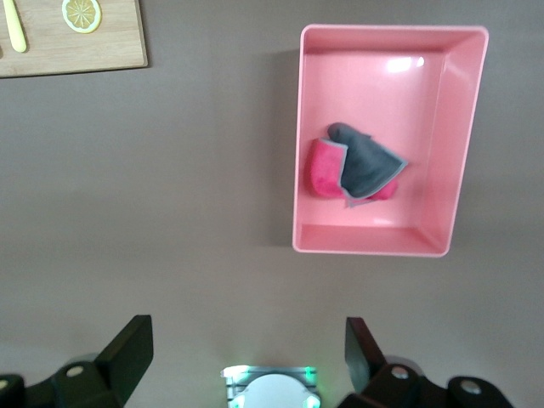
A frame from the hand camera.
For the surface at (26, 338) and the surface at (399, 142), how much farther from the camera is the first (millimetres)? Just the number.
147
Is the surface at (452, 166) farther from the camera than the surface at (133, 385)?
yep
What's the depth of the surface at (357, 359) in this frame (millimetres)? Just the number.
129
